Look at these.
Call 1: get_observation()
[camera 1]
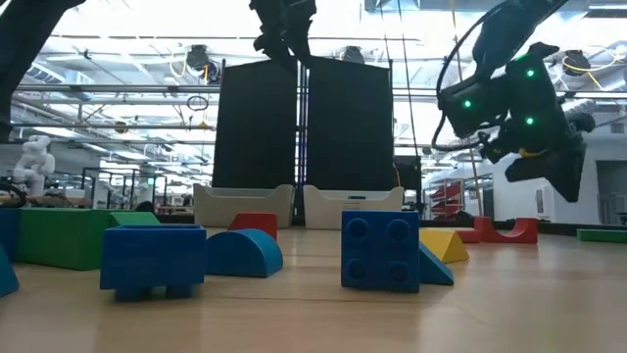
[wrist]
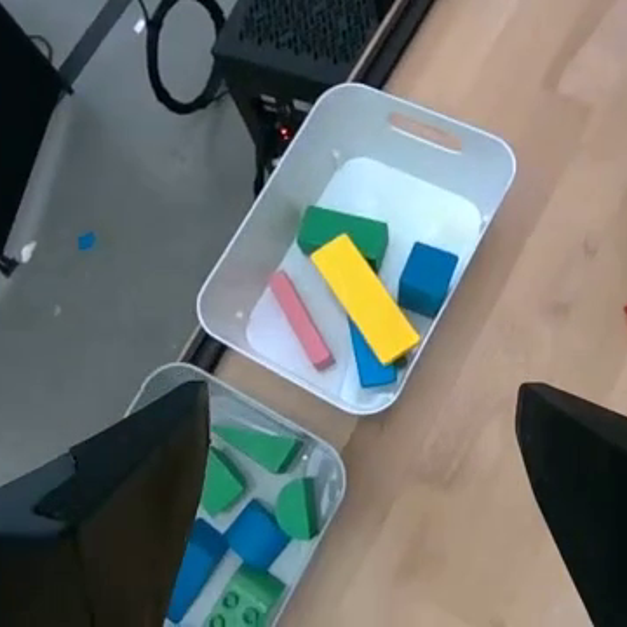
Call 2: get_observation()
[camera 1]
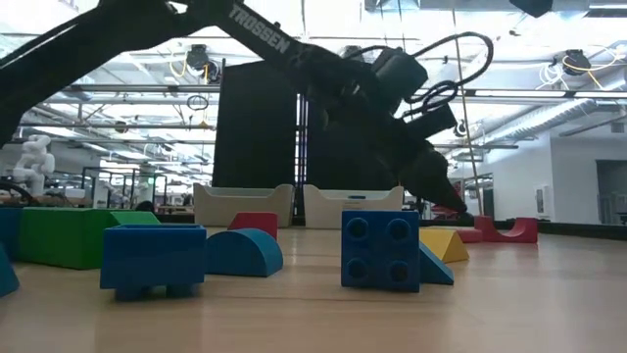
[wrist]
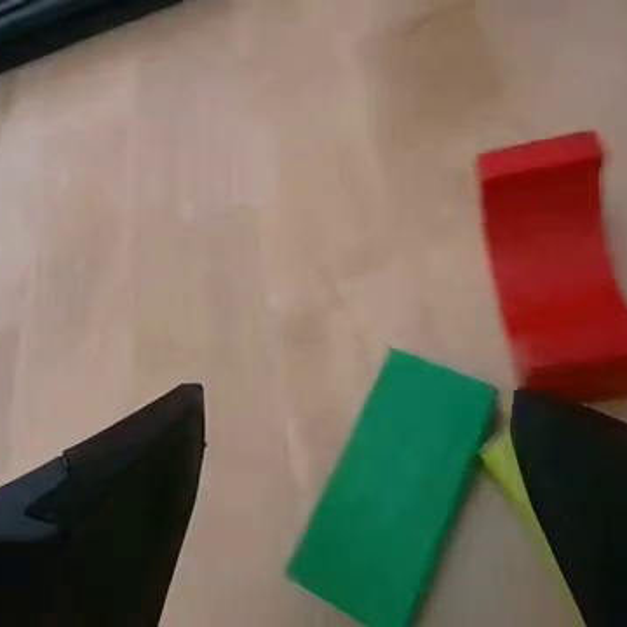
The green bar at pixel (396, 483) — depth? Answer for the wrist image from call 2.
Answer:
5.1 in.
